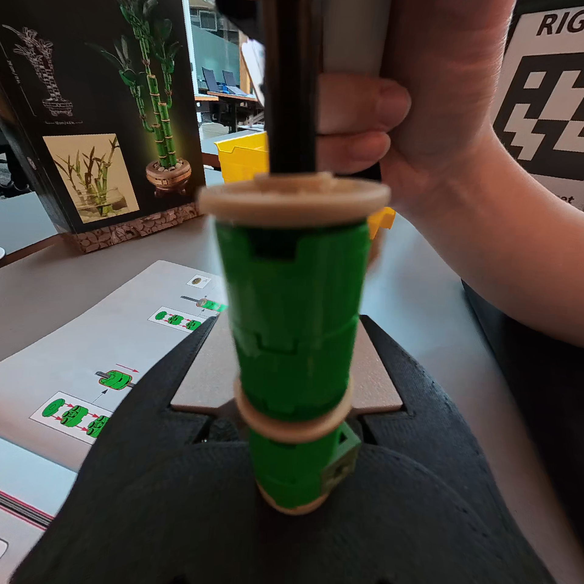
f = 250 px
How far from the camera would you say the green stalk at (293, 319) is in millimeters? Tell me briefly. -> The distance between the lens and the green stalk at (293, 319) is 35mm.
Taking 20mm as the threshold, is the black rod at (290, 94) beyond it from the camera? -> yes
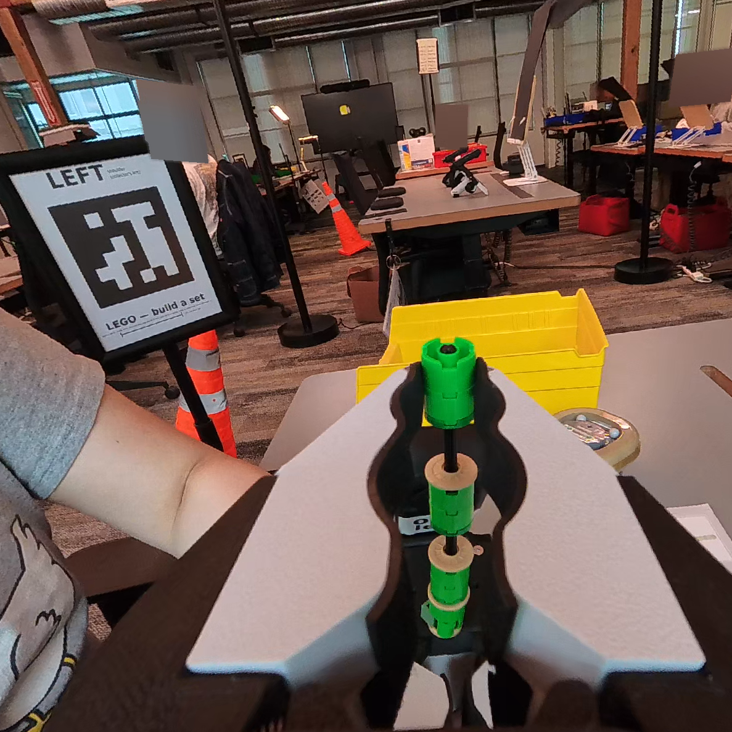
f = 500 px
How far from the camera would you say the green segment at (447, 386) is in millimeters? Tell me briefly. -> The distance between the lens and the green segment at (447, 386) is 142mm.
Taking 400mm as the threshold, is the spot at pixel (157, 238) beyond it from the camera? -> yes
